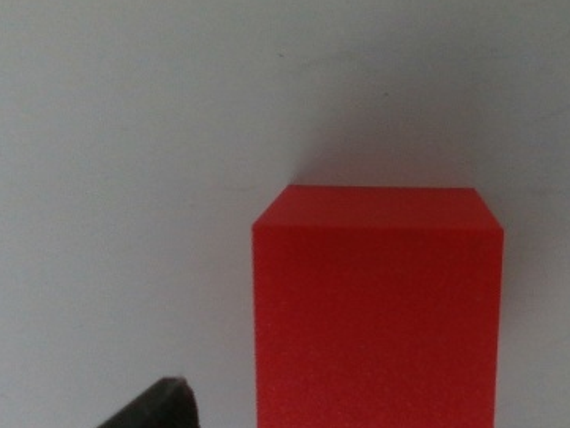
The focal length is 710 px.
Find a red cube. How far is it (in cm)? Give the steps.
Location: (378, 258)
Edge pixels: (256, 319), (497, 323)
Apparent size = √((497 - 256)² + (323 - 319)²) = 241 px
True size ≈ 4.7 cm
Depth = focal length · true size / apparent size = 710 · 4.7 / 241 = 13.8 cm
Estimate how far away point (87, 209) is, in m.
0.185
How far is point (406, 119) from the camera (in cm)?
17.8
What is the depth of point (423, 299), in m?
0.138
